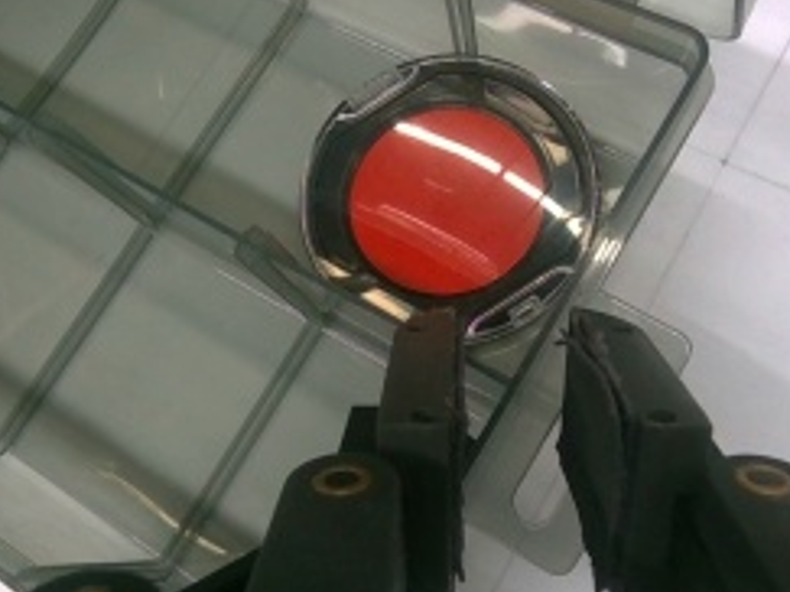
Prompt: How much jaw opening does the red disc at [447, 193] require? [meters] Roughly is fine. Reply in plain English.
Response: From the image, the width of the red disc at [447, 193] is estimated at 0.04 m.

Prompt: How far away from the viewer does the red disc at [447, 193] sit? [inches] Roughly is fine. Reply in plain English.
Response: In camera coordinates, the red disc at [447, 193] has a depth of 6 in.

